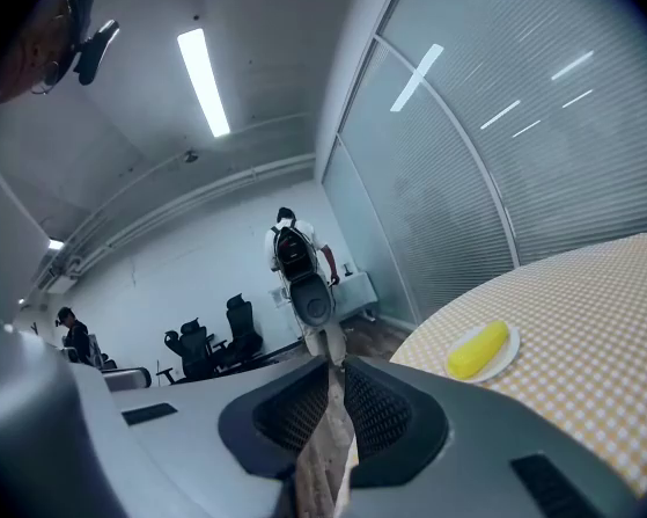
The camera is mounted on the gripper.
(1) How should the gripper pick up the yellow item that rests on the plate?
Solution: It should close gently around the middle of the item, across its narrower side, and lift it straight up without tipping the plate.
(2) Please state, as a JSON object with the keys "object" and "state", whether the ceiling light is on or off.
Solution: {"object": "ceiling light", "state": "on"}
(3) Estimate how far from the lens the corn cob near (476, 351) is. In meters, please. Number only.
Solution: 0.21
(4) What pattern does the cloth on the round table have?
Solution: The cloth has a checked pattern in yellow and white.
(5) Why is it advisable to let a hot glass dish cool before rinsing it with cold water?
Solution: A sudden change in temperature may cause the glass to crack or shatter.
